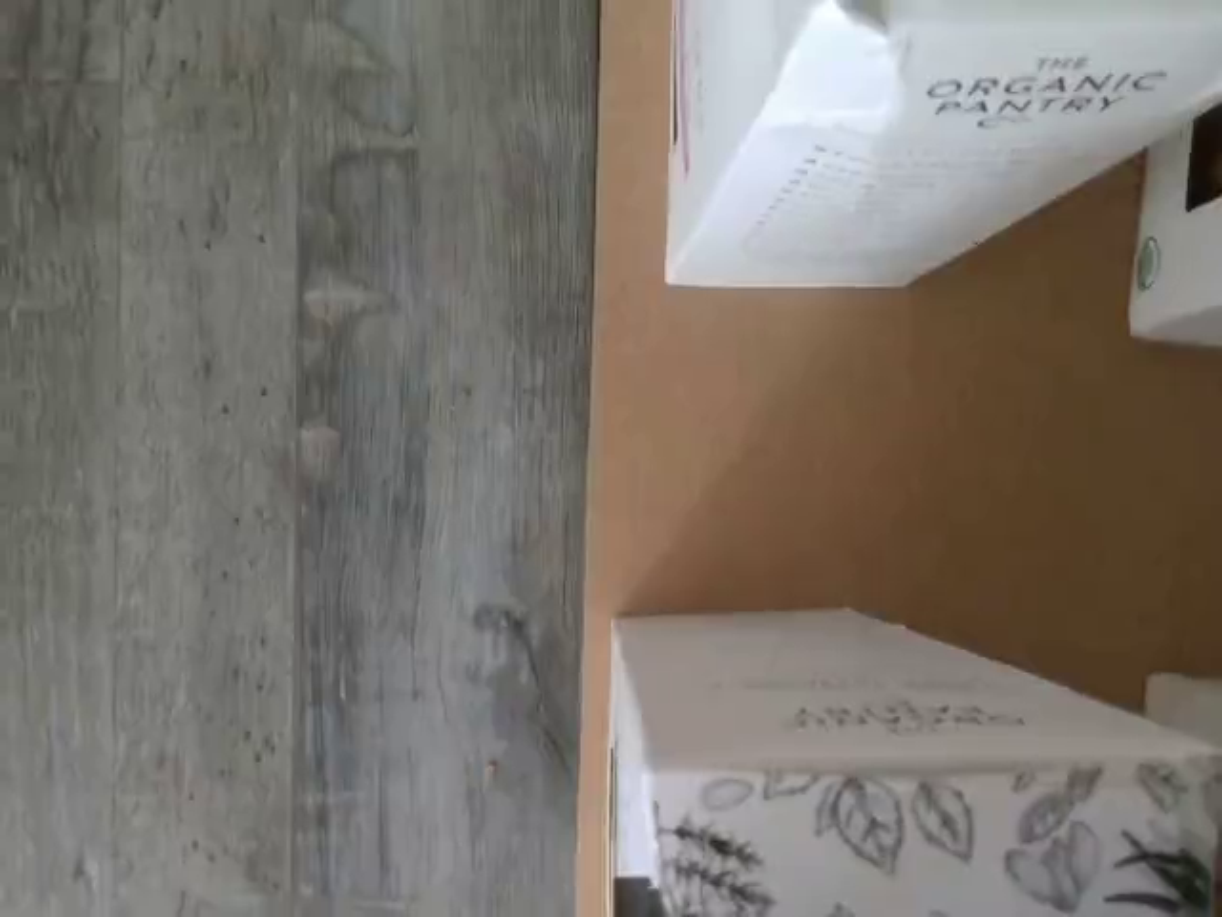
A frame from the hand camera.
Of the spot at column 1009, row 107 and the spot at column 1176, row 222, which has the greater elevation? The spot at column 1009, row 107
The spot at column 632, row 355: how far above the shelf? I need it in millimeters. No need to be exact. 0 millimetres
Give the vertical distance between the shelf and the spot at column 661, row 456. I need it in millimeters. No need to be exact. 0 millimetres
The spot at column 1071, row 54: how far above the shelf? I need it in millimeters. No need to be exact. 173 millimetres
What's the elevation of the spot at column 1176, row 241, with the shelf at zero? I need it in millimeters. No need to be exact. 23 millimetres
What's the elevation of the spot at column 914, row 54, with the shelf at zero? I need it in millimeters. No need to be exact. 173 millimetres
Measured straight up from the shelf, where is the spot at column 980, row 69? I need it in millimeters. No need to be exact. 170 millimetres
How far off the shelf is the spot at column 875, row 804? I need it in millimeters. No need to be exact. 184 millimetres
